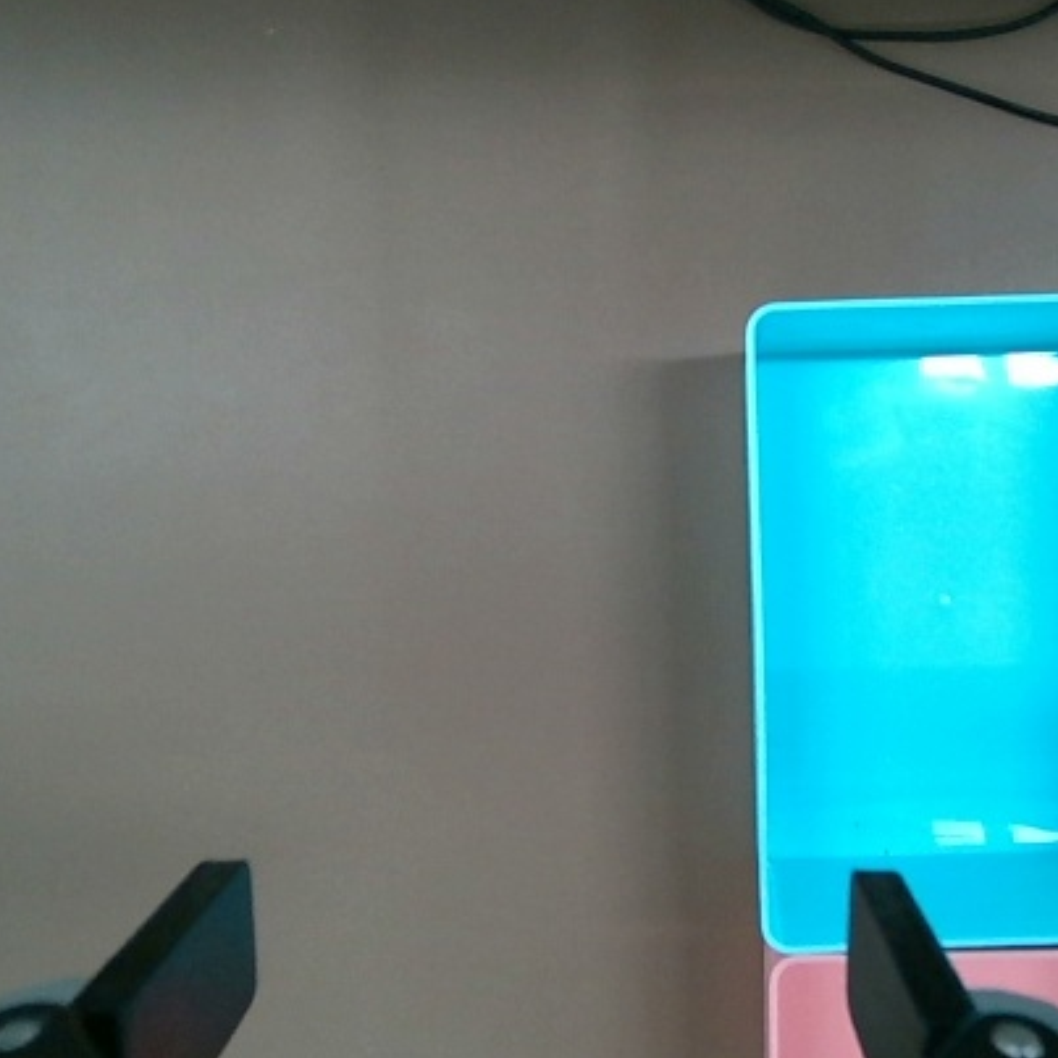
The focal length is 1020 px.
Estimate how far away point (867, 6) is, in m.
0.582
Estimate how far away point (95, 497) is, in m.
0.597
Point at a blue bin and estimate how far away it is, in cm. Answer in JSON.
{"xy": [996, 484], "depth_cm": 59.0}
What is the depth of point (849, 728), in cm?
59.5
